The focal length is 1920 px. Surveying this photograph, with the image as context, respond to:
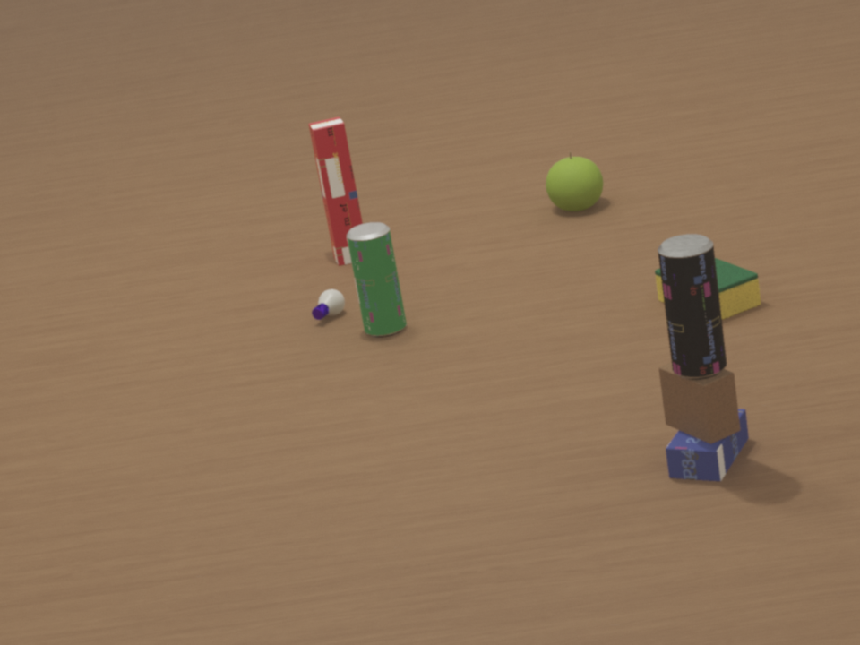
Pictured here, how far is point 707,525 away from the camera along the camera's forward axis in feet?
5.867

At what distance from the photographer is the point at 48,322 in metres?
2.594

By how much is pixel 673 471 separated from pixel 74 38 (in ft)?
8.950

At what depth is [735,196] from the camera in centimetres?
261.5

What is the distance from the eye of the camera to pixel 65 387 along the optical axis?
2365mm

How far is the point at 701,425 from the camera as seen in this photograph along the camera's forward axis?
6.125 feet

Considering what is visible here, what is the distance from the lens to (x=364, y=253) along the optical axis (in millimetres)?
2304

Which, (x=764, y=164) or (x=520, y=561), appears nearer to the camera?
(x=520, y=561)

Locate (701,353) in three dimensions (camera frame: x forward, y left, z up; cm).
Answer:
(184.0, -26.1, -3.0)

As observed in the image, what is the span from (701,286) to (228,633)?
548 mm

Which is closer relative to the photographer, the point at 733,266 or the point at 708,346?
the point at 708,346

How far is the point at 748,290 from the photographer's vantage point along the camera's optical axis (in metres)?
2.235

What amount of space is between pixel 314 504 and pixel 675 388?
386mm

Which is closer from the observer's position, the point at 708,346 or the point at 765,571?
the point at 765,571

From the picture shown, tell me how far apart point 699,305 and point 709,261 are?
0.144ft

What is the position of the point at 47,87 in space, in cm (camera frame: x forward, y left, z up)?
(388.6, 77.5, 47.7)

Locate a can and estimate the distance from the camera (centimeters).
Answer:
[692,306], 182.2 centimeters

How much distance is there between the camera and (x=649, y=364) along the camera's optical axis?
2.147 meters
